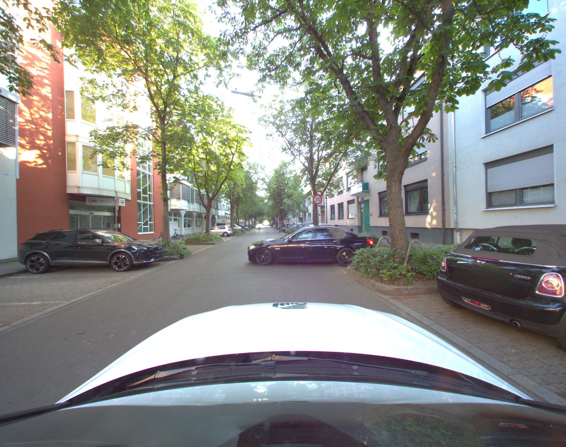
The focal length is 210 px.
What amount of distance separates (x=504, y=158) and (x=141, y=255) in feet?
46.3

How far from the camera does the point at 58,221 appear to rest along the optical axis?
37.0 feet

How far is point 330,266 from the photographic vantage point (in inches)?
298

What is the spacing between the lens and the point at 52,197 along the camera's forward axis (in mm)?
10942

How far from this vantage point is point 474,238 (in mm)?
3485

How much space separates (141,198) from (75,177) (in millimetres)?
7322

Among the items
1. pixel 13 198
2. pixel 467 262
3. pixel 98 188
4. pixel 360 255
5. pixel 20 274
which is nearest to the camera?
pixel 467 262

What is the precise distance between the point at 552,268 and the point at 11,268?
47.1 ft

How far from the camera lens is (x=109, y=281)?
6.35m

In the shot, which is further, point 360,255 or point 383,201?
point 383,201

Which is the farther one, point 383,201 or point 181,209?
point 181,209

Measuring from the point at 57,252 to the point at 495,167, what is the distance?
16720 mm

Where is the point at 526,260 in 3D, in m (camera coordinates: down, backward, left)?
(0.47, -2.63, -2.98)

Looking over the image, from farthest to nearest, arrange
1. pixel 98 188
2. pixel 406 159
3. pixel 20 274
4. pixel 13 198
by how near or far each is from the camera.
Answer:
pixel 98 188, pixel 13 198, pixel 20 274, pixel 406 159

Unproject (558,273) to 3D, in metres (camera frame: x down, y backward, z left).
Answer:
(0.56, -2.34, -3.00)

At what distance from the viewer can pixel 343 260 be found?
746 cm

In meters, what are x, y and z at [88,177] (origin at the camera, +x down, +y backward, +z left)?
(-2.53, -12.24, 11.46)

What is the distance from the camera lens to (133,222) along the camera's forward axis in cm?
1760

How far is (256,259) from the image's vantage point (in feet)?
26.2

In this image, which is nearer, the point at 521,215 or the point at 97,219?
the point at 521,215

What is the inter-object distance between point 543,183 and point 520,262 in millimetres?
7185

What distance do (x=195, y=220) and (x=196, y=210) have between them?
3.61 metres

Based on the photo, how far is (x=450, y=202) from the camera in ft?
33.9
